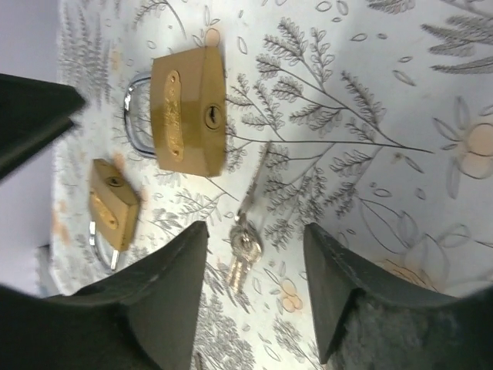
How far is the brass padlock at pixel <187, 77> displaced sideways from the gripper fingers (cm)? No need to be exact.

left by 4cm

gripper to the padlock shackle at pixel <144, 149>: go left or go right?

left

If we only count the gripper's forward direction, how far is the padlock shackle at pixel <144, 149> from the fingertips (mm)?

approximately 94mm

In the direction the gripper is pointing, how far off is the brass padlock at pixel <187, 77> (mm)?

approximately 75mm

